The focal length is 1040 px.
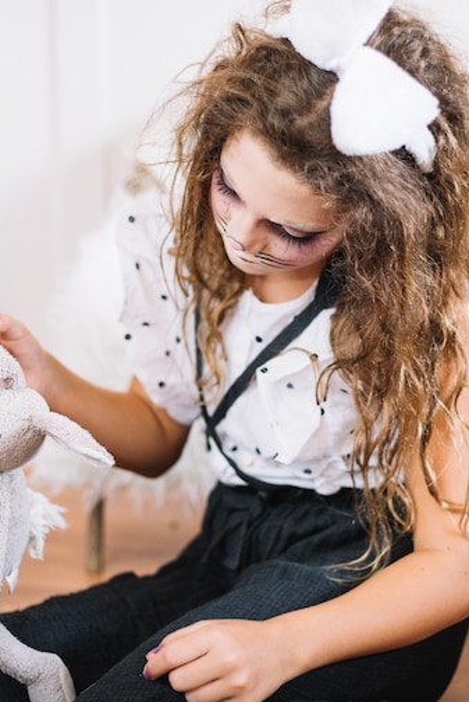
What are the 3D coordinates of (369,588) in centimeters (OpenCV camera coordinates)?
(11, 19, 83)

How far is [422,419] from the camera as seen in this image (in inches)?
33.1

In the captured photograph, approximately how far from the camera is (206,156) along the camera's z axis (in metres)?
0.83

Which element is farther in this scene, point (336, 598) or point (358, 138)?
point (336, 598)

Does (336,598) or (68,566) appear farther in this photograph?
(68,566)

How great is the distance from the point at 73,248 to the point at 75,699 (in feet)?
3.50

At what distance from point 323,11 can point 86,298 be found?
26.2 inches

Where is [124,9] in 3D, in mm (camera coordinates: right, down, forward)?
(-172, -536, 1609)

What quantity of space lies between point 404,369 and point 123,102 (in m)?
0.98

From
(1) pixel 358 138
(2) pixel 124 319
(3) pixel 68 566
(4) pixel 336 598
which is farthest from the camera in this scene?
(3) pixel 68 566

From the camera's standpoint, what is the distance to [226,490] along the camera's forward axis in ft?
3.34

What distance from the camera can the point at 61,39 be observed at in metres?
1.64

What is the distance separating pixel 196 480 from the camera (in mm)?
1274

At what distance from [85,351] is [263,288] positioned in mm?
407

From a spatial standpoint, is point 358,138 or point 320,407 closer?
point 358,138

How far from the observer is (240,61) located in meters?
0.79

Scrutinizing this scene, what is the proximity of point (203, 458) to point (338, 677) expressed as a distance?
0.46m

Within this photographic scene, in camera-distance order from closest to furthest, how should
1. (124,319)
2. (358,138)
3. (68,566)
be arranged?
(358,138)
(124,319)
(68,566)

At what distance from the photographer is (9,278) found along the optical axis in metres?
1.78

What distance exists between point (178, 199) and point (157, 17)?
69 centimetres

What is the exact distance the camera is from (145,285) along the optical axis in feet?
3.24

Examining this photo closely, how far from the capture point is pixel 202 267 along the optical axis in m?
0.93

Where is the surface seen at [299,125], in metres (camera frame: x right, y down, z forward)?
(0.05, -0.16, 0.73)
